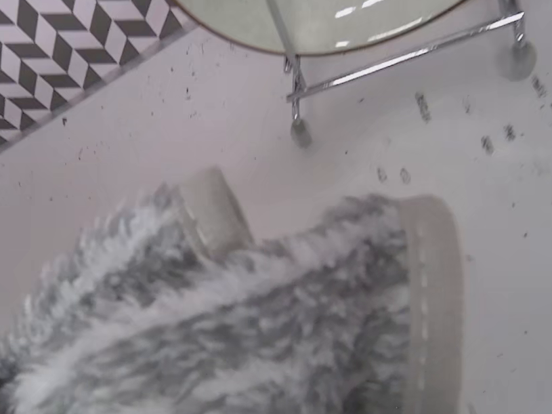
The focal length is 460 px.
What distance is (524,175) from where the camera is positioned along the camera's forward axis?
0.244 metres

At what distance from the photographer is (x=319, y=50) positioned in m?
0.271

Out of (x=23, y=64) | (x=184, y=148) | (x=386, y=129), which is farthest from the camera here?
(x=23, y=64)

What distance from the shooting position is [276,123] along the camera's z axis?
0.300 metres

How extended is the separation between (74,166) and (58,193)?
0.025 meters

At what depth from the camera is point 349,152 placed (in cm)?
27.5

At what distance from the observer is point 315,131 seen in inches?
11.33

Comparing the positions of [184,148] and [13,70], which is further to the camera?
[13,70]

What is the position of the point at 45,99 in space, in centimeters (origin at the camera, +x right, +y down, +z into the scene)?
(-23.3, -10.2, 43.8)

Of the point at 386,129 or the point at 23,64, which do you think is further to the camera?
the point at 23,64

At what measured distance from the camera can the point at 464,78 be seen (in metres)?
0.272

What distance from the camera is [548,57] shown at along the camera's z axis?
0.864 feet

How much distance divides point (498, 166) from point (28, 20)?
1.222 feet

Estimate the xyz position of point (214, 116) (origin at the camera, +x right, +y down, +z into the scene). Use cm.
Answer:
(-4.5, -5.7, 32.4)

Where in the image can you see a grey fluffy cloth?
(180, 386)

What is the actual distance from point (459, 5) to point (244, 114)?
12.5 cm

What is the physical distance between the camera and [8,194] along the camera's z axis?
1.242ft

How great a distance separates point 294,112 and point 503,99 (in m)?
0.103
